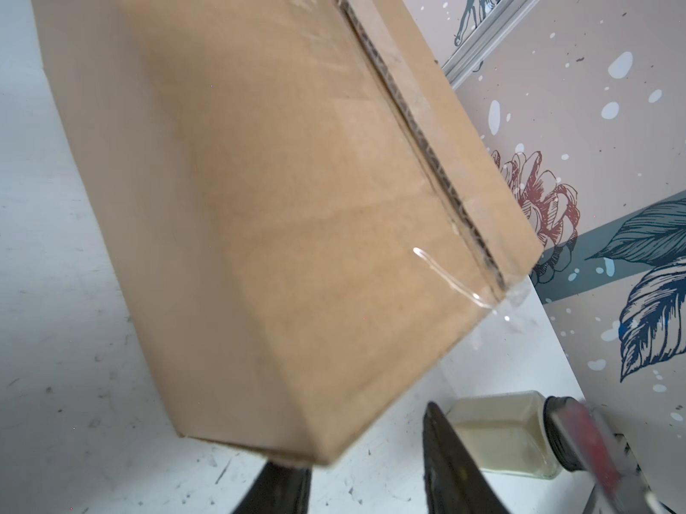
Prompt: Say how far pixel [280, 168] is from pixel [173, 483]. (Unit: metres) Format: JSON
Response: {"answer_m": 0.171}

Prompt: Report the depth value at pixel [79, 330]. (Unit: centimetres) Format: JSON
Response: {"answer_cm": 16.3}

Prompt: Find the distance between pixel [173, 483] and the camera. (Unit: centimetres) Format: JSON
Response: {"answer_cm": 15.9}

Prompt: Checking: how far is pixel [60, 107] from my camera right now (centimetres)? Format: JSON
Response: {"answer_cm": 18.4}

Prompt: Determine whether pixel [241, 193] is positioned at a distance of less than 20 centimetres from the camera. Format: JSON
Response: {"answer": true}

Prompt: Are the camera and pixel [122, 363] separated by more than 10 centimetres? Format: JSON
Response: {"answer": true}

